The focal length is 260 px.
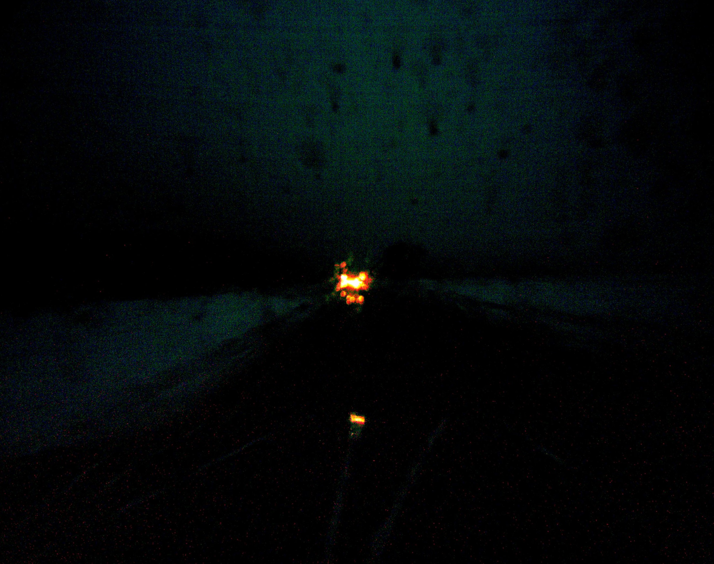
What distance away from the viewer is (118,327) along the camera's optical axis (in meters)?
13.5

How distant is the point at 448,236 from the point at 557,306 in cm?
780

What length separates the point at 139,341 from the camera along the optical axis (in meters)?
9.70

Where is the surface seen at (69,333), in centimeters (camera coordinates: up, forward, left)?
(-236, 1214, 1317)

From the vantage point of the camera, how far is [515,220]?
7253 mm

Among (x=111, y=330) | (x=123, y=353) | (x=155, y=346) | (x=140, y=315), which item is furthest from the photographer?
(x=140, y=315)

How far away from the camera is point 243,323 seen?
13955mm

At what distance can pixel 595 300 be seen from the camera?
47.6 ft

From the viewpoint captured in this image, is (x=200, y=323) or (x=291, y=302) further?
(x=291, y=302)

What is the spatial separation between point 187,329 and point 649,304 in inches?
837

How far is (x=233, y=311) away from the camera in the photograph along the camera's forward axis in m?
19.2

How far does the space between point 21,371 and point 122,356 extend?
6.01ft

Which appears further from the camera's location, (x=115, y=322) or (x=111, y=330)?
(x=115, y=322)

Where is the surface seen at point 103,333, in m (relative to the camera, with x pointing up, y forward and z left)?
(-2.27, 11.70, 11.20)

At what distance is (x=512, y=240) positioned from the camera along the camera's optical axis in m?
7.34

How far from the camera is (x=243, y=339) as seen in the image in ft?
28.6

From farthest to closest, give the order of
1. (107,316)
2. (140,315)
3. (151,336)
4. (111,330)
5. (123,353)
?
(107,316) > (140,315) > (111,330) > (151,336) > (123,353)

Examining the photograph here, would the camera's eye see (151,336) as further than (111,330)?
No

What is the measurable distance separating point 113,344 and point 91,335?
12.1ft

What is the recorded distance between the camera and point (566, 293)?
19615 mm

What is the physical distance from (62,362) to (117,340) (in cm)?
287

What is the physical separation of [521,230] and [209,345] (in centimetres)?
999

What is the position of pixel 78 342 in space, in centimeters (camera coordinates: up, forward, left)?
(-224, 987, 1040)
